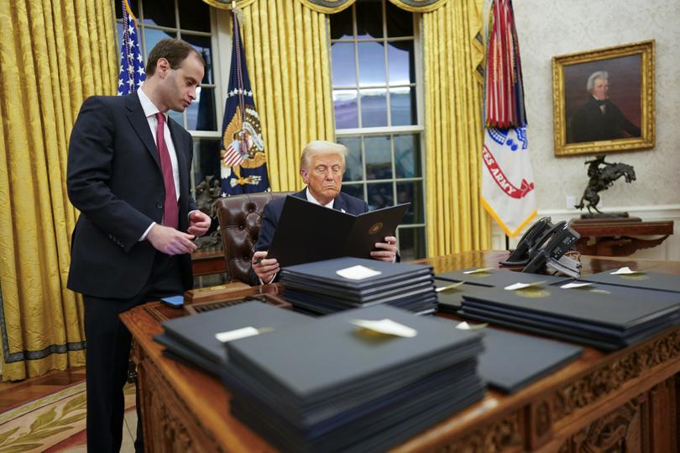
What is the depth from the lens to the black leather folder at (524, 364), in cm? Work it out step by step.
Edge pixels: (484, 334), (582, 353)
True span across the line of sight ≈ 17.4 cm
Span in the image = √((582 - 484)² + (353 - 334)²) = 100 px
Focal length ≈ 460 px
Depth = focal length · true span / span in the image = 460 · 17.4 / 100 = 80.0 cm
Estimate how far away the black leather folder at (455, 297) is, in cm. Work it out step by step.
Edge pixels: (434, 280), (488, 287)
True span across the line of sight ≈ 14.5 cm
Span in the image = √((488 - 434)² + (287 - 280)²) = 54 px
Depth = focal length · true span / span in the image = 460 · 14.5 / 54 = 123.5 cm
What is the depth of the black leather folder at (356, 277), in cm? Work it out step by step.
Edge pixels: (282, 267), (418, 280)
True span across the line of sight ≈ 33.1 cm
Span in the image = √((418 - 282)² + (280 - 267)²) = 137 px
Depth = focal length · true span / span in the image = 460 · 33.1 / 137 = 111.1 cm
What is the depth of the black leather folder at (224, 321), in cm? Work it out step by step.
Edge pixels: (188, 347), (312, 317)
True span across the line of sight ≈ 25.8 cm
Span in the image = √((312 - 188)² + (347 - 317)²) = 128 px
Depth = focal length · true span / span in the image = 460 · 25.8 / 128 = 92.7 cm
